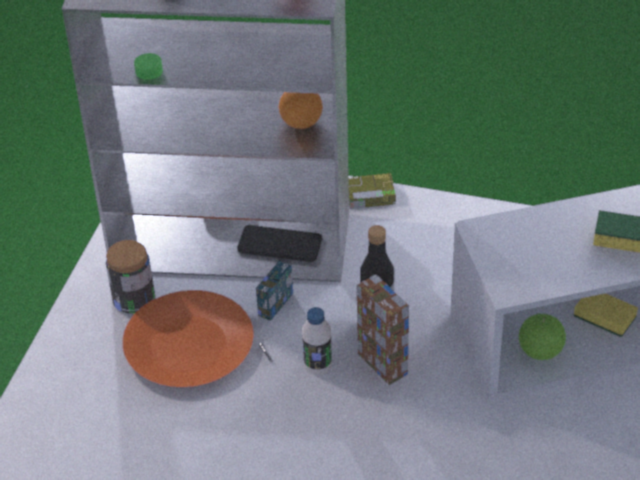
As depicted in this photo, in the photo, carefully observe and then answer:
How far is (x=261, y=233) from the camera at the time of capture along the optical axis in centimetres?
277.1

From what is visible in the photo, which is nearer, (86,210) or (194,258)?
(194,258)

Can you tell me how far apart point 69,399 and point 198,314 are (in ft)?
0.934

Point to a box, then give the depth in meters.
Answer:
(371, 191), 2.830 meters

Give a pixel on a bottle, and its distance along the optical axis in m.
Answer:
[317,342], 2.468 m

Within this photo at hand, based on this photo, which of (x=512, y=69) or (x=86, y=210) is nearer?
(x=86, y=210)

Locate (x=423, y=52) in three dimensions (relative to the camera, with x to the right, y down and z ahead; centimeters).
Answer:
(32.2, -58.4, 452.1)

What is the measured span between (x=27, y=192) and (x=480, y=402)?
6.581ft

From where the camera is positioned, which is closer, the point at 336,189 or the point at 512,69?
the point at 336,189

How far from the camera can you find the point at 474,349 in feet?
8.201

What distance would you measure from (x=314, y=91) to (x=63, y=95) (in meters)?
2.181

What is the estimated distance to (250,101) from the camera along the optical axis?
2606mm

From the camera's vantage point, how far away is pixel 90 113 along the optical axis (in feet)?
8.230

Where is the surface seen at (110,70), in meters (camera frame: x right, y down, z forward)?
(-0.352, -0.285, 2.441)

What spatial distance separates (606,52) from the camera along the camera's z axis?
4493mm

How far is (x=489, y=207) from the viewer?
2825 mm

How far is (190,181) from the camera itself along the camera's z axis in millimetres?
2676

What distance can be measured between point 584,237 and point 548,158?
1.735 metres

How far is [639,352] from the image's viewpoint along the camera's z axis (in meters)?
2.524
